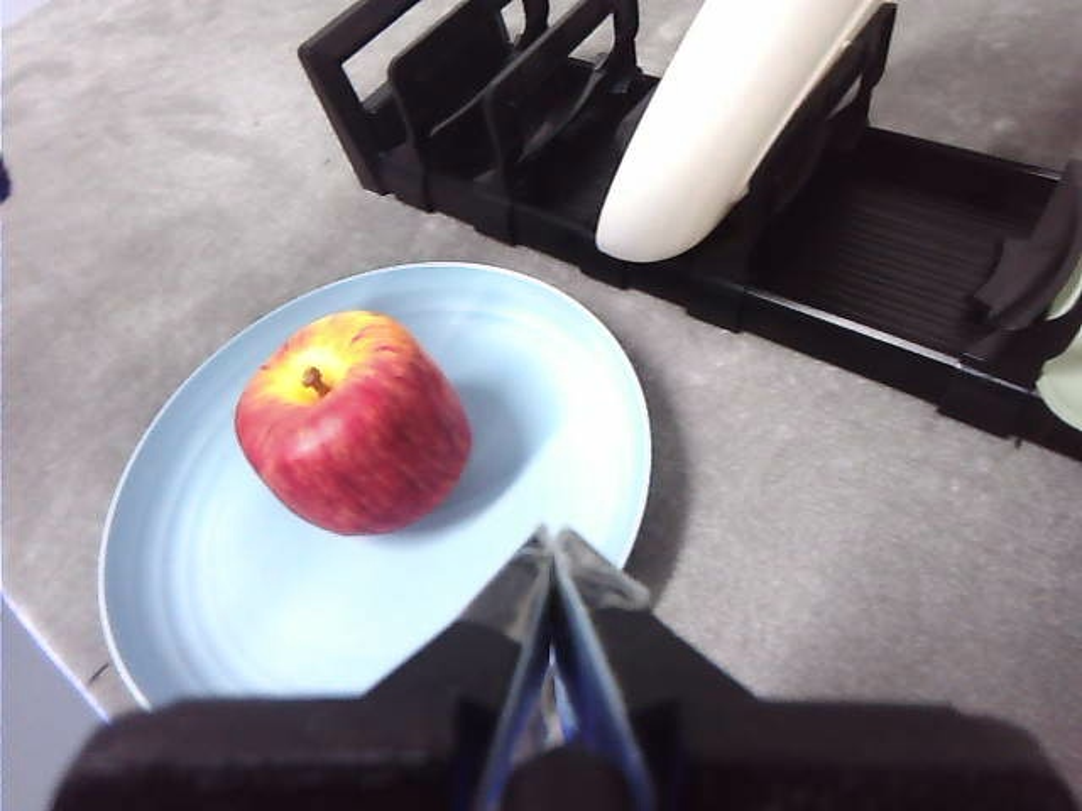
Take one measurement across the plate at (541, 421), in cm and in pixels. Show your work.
Real span ≈ 20.4 cm
Edge pixels: (100, 605), (624, 352)
Span in pixels = √((624 − 100)² + (605 − 352)²) = 582 px
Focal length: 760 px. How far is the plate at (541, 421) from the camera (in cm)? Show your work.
Depth = focal length × real span ÷ span in pixels = 760 × 20.4 ÷ 582 = 26.6 cm
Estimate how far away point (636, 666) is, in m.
0.09
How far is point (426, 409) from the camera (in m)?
0.24
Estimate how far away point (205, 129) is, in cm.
47.0
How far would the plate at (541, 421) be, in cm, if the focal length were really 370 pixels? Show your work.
Depth = focal length × real span ÷ span in pixels = 370 × 20.4 ÷ 582 = 13.0 cm
